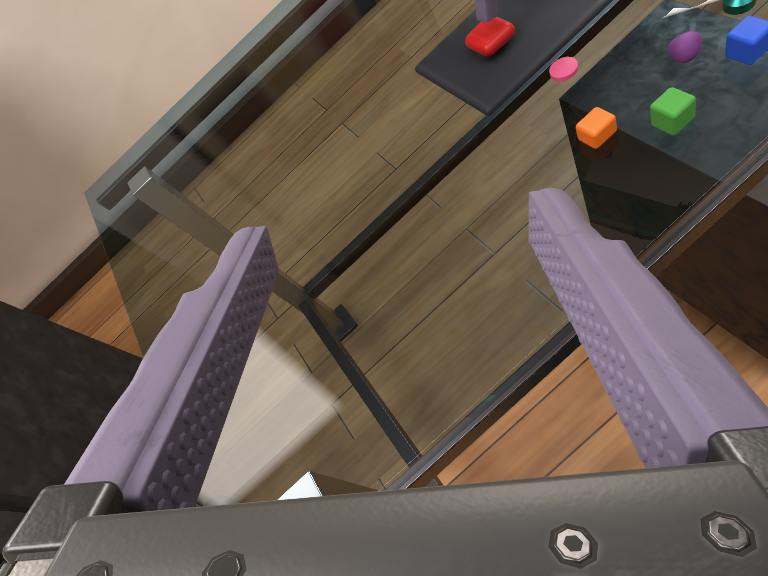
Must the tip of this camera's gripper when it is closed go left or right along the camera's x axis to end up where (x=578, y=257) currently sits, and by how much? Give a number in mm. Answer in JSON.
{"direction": "right", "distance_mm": 41}

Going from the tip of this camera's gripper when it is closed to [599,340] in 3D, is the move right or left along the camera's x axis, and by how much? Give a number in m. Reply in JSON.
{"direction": "right", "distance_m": 0.040}

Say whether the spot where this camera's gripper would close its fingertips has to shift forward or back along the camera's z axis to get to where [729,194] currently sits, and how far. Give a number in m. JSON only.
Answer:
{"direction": "forward", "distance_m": 0.337}

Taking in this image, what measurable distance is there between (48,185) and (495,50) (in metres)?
2.05

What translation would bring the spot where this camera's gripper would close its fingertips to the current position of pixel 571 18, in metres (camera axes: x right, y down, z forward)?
(0.220, -0.305, 0.464)

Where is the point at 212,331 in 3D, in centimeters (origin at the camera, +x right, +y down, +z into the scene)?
(-3.8, 1.0, 11.8)

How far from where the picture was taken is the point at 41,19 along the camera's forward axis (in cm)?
175.8

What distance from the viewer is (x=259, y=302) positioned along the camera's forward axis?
15.0cm

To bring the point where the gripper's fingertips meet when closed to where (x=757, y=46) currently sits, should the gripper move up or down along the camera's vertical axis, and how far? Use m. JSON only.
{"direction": "up", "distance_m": 0.212}

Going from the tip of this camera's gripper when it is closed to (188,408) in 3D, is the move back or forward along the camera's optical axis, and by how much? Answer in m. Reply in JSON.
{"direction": "back", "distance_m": 0.068}

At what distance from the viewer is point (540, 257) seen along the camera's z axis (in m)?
0.15

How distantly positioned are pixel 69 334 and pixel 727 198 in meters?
1.57

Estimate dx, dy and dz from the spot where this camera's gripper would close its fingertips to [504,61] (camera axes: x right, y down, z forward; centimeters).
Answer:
(14.4, -26.1, 48.3)

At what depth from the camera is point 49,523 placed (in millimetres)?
75

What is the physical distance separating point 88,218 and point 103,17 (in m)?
0.81

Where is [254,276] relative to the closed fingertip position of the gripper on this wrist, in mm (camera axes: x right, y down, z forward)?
(-40, 14, -21)

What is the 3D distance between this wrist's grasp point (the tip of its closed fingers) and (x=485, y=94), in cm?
53.3

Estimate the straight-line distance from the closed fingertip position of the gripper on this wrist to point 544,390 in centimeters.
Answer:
118.2

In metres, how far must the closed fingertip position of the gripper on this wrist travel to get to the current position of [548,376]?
1.19

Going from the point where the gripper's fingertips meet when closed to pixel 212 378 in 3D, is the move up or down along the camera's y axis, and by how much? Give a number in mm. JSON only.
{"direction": "down", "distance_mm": 37}
